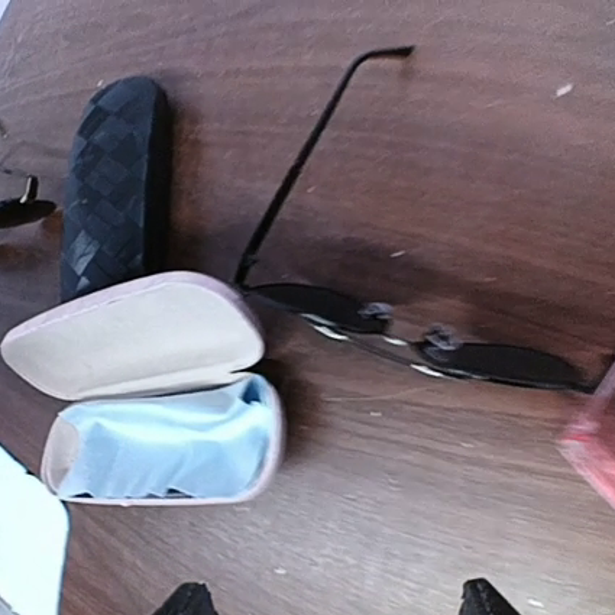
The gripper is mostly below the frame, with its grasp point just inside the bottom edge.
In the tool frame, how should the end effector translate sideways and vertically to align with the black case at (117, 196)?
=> 11.3 centimetres to the left, 6.4 centimetres up
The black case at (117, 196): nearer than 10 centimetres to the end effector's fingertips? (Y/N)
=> N
